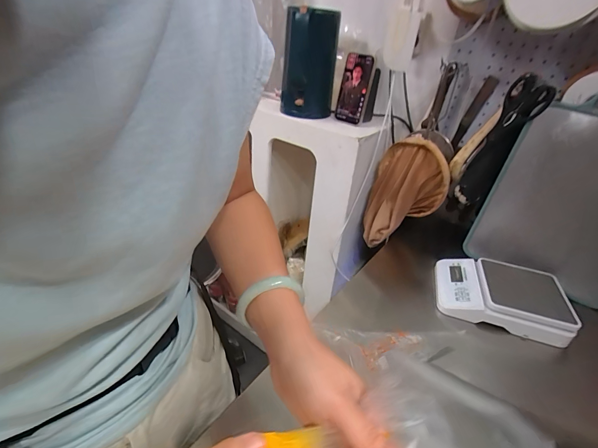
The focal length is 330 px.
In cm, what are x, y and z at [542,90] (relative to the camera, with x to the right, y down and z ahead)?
(44.7, -24.5, 60.3)

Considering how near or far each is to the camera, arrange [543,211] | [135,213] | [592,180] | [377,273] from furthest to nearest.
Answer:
[377,273] → [543,211] → [592,180] → [135,213]

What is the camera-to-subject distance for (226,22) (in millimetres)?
225

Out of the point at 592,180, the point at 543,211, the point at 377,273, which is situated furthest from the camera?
the point at 377,273

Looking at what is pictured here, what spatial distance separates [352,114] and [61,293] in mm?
788

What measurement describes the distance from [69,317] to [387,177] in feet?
2.565

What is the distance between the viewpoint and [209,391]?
1.453 ft

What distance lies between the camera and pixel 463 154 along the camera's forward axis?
28.60 inches

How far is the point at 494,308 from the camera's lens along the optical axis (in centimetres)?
59.0

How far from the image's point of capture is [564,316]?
1.911 ft

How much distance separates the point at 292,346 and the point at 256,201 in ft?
0.603

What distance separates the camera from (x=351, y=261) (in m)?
1.049

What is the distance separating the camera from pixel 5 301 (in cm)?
17.3

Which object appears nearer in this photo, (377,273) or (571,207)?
(571,207)

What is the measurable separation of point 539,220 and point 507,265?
14.1 centimetres

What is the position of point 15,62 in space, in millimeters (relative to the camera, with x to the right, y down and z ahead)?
(-117, -67, 136)

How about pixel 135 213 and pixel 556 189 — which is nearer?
pixel 135 213

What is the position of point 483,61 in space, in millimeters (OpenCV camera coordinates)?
(441, -388, 785)

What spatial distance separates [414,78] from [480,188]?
1.275ft

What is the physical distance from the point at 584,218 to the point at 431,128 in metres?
0.372

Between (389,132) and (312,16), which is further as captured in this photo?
(389,132)

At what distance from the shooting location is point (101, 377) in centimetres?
26.4

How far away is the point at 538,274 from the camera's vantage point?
66.0 centimetres
